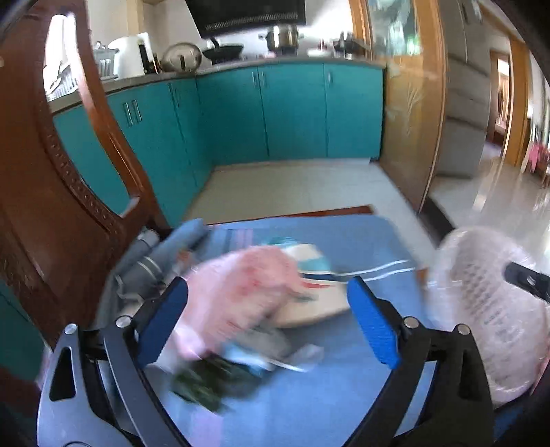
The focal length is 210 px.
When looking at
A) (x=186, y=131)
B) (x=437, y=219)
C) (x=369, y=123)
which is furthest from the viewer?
(x=369, y=123)

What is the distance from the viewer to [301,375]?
0.165 metres

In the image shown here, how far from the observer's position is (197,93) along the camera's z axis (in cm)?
118.4

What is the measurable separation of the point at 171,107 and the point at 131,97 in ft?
1.046

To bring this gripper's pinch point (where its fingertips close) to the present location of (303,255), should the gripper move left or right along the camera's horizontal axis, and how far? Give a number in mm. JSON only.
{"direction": "right", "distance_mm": 43}

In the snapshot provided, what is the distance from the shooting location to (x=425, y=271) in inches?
8.91

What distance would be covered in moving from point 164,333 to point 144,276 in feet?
0.684

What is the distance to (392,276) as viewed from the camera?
0.228 metres

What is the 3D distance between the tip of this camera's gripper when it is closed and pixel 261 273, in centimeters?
6.7

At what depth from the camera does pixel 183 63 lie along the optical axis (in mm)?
1144

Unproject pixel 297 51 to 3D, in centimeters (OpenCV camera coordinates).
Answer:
(24.1, -129.0, 121.0)

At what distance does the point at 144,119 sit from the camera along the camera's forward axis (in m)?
0.710

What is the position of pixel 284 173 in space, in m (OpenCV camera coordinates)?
(0.124, -0.323, 1.405)

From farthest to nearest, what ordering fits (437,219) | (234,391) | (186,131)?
(186,131), (437,219), (234,391)

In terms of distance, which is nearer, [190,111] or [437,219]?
[437,219]

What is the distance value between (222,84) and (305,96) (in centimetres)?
55.3

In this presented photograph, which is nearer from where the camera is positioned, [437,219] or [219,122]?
[437,219]

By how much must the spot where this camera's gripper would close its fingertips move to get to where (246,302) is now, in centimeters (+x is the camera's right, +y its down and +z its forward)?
(-1.7, 3.8, 4.8)

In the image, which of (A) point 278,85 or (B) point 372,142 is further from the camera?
(B) point 372,142

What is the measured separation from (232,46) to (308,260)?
61.93 inches

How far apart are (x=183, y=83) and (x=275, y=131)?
2.277ft

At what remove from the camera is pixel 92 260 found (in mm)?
204

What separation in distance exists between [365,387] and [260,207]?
1.039 m

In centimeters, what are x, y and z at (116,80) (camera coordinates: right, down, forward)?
(-53.4, -50.1, 48.0)

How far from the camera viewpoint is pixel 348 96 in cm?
114.0

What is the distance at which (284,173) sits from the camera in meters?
1.405

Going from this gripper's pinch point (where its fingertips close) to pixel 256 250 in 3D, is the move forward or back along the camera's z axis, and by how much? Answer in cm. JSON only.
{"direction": "forward", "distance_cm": 7.4}
